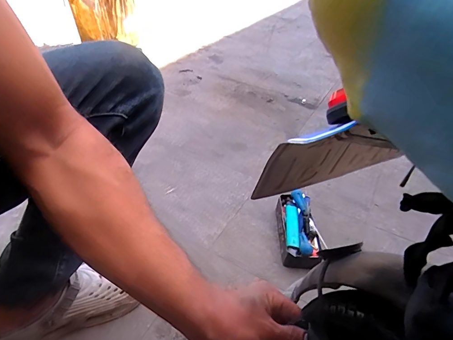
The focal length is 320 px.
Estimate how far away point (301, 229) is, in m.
0.732
